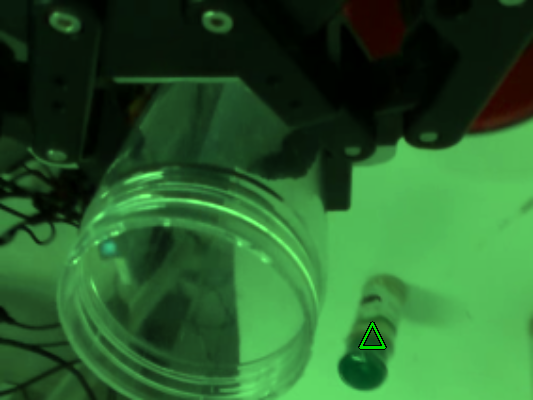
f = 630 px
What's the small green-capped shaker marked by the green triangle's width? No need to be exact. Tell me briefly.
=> roughly 3 centimetres
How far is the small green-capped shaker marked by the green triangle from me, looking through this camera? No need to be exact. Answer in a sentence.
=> It's 47 centimetres away.
